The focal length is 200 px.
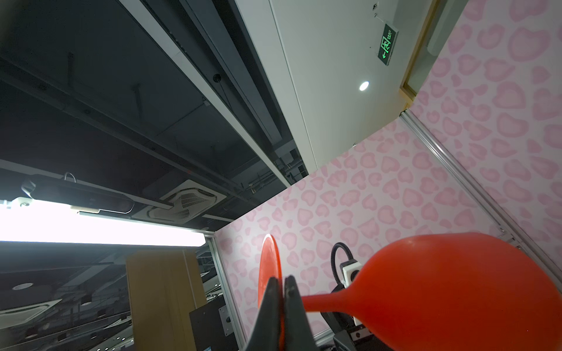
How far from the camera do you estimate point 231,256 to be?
2.980 feet

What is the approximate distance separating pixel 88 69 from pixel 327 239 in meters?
2.40

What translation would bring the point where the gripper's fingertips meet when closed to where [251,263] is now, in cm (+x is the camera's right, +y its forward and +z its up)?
(-12.5, 78.4, -31.2)

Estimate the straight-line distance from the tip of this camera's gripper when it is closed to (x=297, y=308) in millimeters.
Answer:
24

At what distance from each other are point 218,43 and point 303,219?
1.71 meters

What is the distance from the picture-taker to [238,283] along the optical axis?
0.87m

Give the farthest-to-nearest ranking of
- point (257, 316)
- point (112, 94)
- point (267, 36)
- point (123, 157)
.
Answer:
1. point (123, 157)
2. point (112, 94)
3. point (267, 36)
4. point (257, 316)

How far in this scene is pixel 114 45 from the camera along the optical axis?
1.70 m

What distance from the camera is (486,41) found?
0.49 meters

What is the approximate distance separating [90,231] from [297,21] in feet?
5.49

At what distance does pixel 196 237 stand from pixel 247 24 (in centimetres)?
133.0

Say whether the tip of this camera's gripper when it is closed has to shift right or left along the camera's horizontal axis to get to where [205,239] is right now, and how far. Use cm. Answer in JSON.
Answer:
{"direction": "left", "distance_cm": 33.7}

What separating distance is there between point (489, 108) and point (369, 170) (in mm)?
392

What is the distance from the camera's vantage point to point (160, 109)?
235.3 cm

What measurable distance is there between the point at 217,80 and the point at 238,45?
58.9 cm

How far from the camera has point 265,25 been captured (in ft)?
4.57

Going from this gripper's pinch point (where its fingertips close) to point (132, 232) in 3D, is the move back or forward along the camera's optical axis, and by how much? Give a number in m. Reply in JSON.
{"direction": "forward", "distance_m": 0.450}

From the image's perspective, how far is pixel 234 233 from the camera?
3.073 feet

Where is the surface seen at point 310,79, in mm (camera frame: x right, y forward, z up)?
(311, 1959, 904)

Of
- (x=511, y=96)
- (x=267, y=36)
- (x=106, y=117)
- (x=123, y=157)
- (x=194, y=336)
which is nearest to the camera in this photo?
(x=511, y=96)

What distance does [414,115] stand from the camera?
82.5 centimetres

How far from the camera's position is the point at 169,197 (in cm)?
255.5

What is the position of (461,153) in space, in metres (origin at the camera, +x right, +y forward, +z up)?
(0.662, 0.711, 0.078)

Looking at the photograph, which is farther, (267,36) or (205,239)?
(267,36)

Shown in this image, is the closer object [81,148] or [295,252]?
[295,252]

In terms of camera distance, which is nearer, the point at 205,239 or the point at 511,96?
the point at 511,96

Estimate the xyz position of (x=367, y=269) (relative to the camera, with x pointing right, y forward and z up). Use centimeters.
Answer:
(5.1, 11.3, -5.0)
